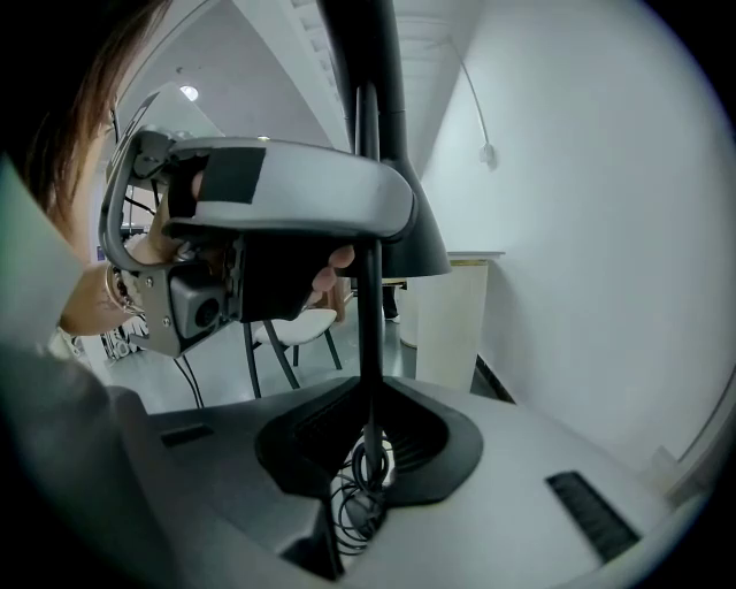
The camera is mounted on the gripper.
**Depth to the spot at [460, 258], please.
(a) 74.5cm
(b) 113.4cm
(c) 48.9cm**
(c) 48.9cm

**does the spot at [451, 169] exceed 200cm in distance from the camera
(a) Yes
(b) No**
(b) No

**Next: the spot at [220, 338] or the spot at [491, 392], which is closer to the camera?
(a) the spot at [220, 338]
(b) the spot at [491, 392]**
(b) the spot at [491, 392]

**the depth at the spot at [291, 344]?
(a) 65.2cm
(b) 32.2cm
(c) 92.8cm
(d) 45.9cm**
(a) 65.2cm

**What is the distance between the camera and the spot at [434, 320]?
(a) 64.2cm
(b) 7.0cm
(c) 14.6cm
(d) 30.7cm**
(a) 64.2cm

